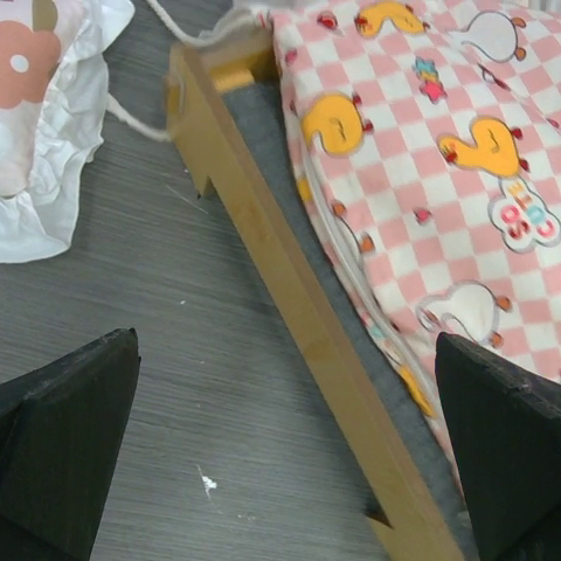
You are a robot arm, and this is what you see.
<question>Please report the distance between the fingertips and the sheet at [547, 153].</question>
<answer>Roughly 0.217 m.</answer>
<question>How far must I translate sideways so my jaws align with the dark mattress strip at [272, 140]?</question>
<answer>Left 0.011 m.</answer>
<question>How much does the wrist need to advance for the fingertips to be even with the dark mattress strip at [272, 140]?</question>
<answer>Roughly 0.186 m.</answer>
